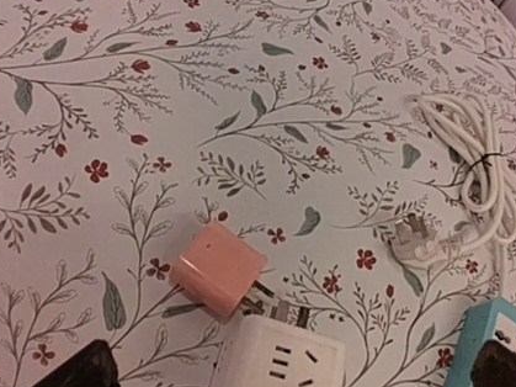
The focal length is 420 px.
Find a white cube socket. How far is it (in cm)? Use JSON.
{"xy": [278, 371], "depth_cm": 17.6}
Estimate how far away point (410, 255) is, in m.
0.284
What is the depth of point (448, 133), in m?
0.397
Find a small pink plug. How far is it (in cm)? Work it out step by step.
Location: (218, 269)
Endpoints: (189, 248), (247, 291)
Apparent size = sqrt((247 - 189)**2 + (291 - 248)**2) = 72 px
True size ~ 4.1 cm
Depth = focal length * true size / apparent size = 420 * 4.1 / 72 = 23.9 cm
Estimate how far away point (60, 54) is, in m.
0.302
